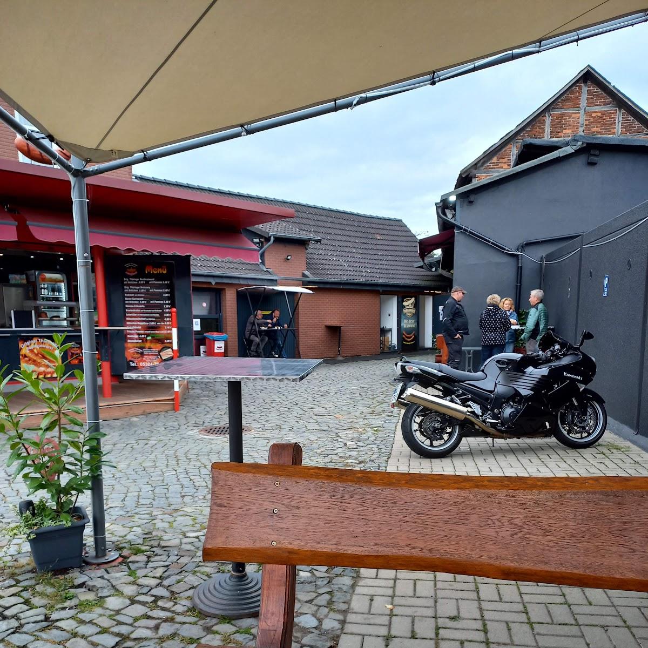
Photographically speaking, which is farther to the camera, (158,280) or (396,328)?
(396,328)

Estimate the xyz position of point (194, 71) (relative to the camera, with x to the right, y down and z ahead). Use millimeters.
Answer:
(-572, -1112, 2203)

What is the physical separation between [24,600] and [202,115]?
273cm

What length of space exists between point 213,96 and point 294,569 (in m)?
2.14

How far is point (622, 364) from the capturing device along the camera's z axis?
593 cm

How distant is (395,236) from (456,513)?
851 inches

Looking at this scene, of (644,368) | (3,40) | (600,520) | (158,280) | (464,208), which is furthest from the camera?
(464,208)

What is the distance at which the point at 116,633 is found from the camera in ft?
7.91

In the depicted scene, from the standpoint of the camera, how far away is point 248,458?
5.40m

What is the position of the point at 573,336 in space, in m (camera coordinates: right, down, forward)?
(4.04, 0.20, 8.10)

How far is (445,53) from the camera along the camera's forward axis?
2.31 m

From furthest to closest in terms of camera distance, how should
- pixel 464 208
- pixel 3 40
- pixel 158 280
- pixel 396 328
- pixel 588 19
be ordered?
1. pixel 396 328
2. pixel 464 208
3. pixel 158 280
4. pixel 588 19
5. pixel 3 40

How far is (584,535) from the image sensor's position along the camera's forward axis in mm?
1373

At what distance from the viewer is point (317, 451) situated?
18.6 feet

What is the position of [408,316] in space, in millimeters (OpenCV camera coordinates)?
(3357, -290, 19875)

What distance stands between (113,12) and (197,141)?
3.74ft

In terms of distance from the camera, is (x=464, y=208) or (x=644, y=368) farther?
(x=464, y=208)

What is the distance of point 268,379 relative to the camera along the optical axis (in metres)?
2.26

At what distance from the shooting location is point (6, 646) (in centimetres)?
229

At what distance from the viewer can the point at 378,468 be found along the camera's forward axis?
4973mm

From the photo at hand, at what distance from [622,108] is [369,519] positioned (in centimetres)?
1905

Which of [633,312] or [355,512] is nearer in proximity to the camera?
[355,512]

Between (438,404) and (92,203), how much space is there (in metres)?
4.92
